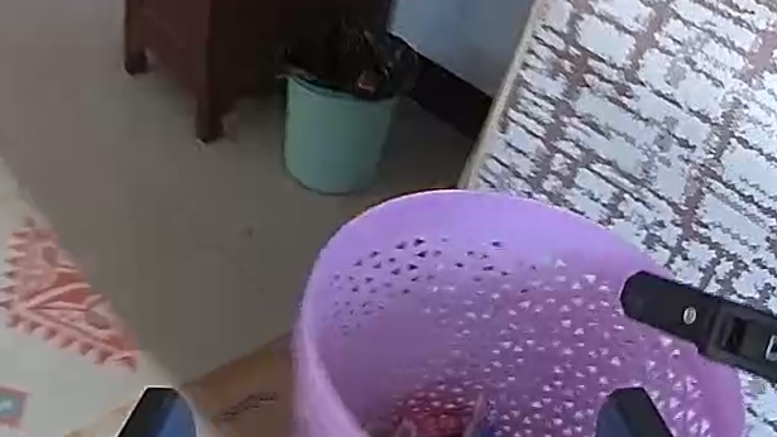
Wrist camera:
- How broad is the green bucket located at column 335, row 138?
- About 0.197 meters, judging by the image.
